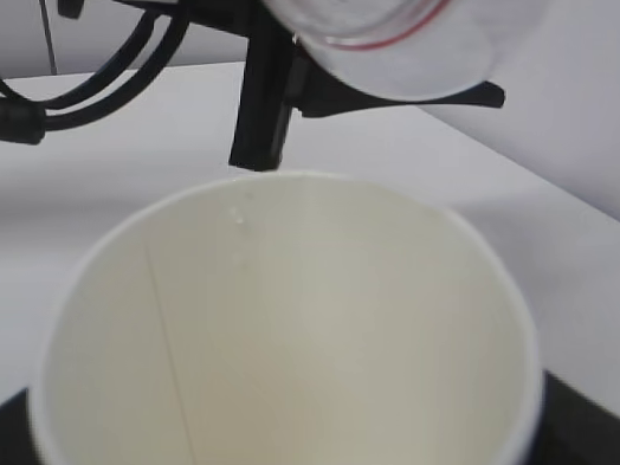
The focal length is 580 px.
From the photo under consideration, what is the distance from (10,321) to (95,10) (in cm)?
44.8

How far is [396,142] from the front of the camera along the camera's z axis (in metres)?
0.487

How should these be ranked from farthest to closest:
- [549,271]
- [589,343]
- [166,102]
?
[166,102], [549,271], [589,343]

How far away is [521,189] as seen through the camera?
16.32 inches

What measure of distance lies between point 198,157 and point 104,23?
275mm

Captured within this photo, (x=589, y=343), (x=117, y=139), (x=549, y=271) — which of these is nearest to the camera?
(x=589, y=343)

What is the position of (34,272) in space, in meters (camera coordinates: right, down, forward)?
(-0.149, 0.022, 0.313)

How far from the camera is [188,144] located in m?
0.479

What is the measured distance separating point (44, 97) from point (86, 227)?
28.7 centimetres

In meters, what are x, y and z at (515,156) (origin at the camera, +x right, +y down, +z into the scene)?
(0.167, -0.062, 0.478)

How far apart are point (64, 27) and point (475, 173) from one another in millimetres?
463

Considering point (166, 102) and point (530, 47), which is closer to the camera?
point (530, 47)

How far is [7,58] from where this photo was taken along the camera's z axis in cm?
62.3

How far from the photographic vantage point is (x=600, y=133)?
1.324 ft

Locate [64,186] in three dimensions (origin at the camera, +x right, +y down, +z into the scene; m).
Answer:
(-0.173, -0.033, 0.406)

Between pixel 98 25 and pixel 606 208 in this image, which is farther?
pixel 98 25

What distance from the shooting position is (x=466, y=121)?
1.710 ft

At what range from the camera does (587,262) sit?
33.7 cm

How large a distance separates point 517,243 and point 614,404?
0.410 feet

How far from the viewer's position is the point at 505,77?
46.9 cm

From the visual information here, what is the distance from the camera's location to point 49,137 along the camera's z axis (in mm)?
487

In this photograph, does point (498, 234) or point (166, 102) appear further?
point (166, 102)

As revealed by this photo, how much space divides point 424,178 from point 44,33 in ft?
1.474
